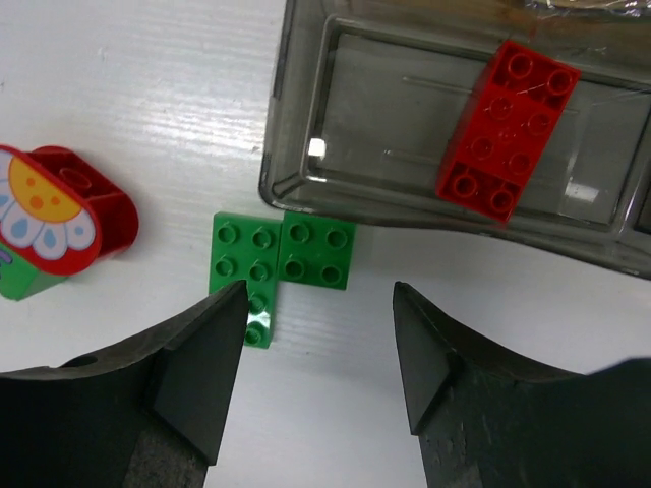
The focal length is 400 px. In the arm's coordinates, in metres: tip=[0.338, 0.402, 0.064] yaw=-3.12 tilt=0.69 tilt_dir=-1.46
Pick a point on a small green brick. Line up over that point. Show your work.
Small green brick: pixel (315, 256)
Going straight down, the gripper lands at: (326, 273)
Gap right in the image ≈ -0.005 m
Gap up in the image ≈ 0.007 m
Image right, in the arm's axes = (cos(yaw), sin(yaw)) = (cos(-3.12), sin(-3.12)) = (-1.000, -0.022)
Image up, in the arm's axes = (-sin(yaw), cos(yaw)) = (0.022, -1.000)
Move = gap right × image right + gap up × image up = -0.005 × (-1.000, -0.022) + 0.007 × (0.022, -1.000) = (0.005, -0.007) m
New position = tip + move = (0.338, 0.402) + (0.005, -0.007) = (0.343, 0.395) m
Distance to move = √(0.005² + (-0.007)²) = 0.009 m
Lined up before the move (within 0.02 m)? 0.009 < 0.02, so yes
